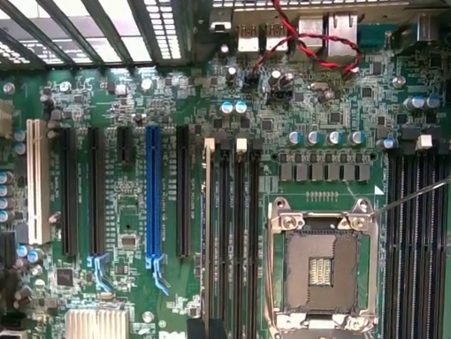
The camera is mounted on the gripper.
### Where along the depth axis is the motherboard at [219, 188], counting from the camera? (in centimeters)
24.4 centimeters

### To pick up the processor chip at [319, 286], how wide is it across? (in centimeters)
4.8 centimeters

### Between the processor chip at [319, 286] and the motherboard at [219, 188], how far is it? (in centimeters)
9.8 centimeters

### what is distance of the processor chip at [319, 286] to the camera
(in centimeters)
24.3 centimeters

